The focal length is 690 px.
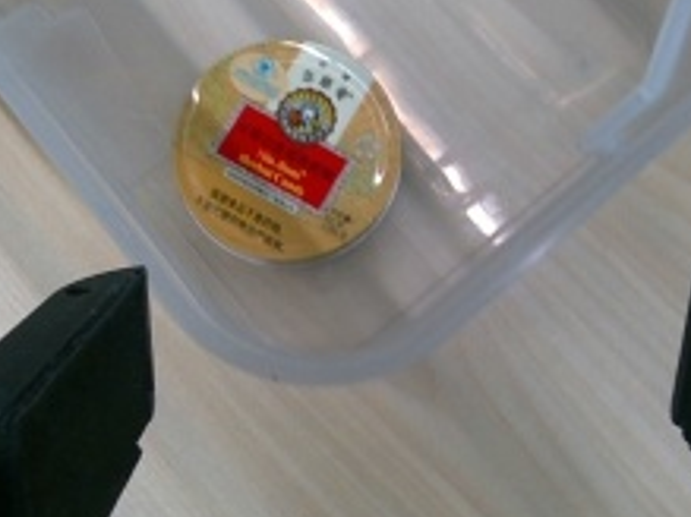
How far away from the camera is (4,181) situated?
9.01 inches

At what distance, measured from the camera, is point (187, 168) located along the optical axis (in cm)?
20.0

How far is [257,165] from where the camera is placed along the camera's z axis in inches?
7.92

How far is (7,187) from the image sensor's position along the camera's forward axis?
0.750 ft

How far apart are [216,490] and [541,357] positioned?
0.376 ft

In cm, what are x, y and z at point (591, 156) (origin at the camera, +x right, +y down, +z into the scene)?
(8.7, -3.6, 24.3)

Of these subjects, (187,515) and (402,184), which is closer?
(187,515)

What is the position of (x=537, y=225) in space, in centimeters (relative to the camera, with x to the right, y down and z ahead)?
(6.7, -1.2, 23.7)

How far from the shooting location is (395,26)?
0.806 ft

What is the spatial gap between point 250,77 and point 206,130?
2.1 cm

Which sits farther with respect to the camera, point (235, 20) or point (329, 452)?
point (235, 20)

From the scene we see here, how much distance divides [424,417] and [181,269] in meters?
0.094

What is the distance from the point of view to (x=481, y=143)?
0.790ft

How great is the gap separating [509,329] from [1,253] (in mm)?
170

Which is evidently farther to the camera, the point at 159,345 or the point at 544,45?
the point at 544,45

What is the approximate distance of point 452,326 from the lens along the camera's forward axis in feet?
0.755

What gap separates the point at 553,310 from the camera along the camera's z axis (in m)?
0.233
